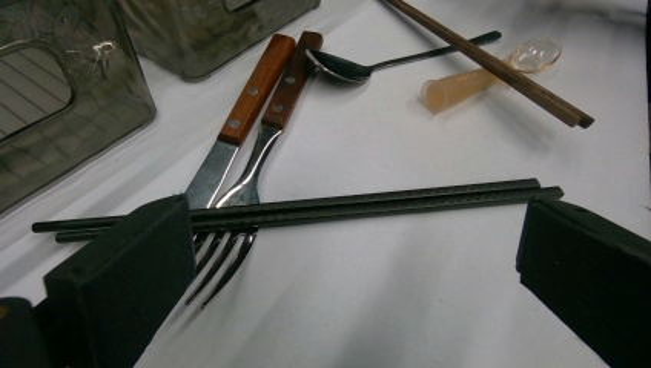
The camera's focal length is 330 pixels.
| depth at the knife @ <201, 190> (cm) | 15.8 |
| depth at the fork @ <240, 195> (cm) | 16.1 |
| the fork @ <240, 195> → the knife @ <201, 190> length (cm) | 1.8 |
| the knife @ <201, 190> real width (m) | 0.014 |
